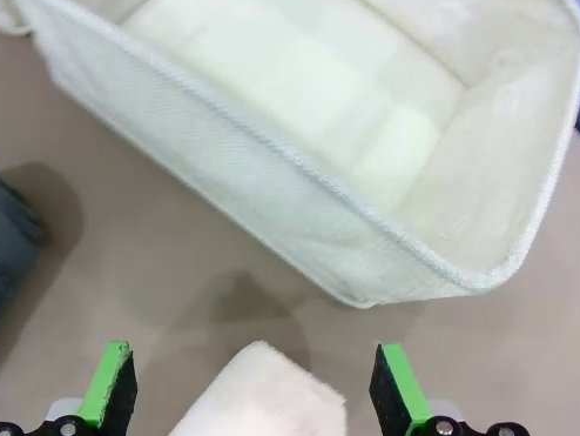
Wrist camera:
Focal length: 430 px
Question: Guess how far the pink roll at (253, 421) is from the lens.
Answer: 7.2 inches from the camera.

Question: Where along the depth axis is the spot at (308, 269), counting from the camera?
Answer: 10.4 inches, roughly.

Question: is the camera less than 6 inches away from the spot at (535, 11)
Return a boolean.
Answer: False

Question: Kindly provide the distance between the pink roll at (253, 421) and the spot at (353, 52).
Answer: I get 10.0 inches.

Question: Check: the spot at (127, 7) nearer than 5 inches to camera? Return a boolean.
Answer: False

